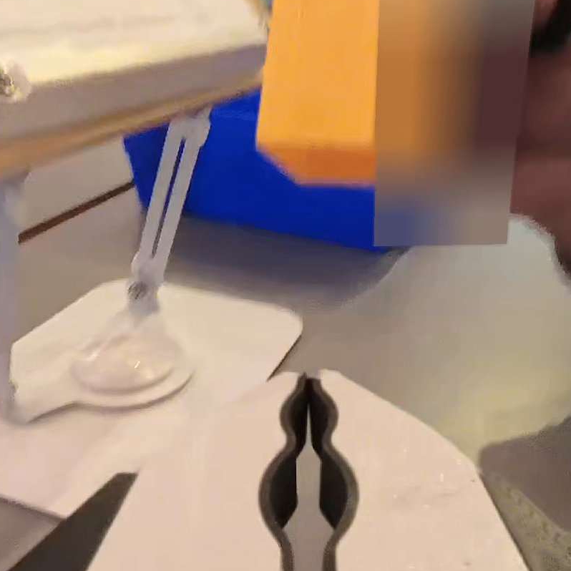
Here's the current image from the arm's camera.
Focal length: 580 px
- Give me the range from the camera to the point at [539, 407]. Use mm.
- Maybe 339 millimetres.
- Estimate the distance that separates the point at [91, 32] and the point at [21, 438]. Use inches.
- Roughly 7.7 inches in a straight line.
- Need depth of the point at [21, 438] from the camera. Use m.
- Depth: 0.304 metres.
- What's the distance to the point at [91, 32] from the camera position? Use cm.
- The camera is 27.5 centimetres from the point at [91, 32].
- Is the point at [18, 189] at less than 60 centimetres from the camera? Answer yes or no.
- yes
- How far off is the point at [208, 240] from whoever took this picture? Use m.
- Close to 0.566 metres.
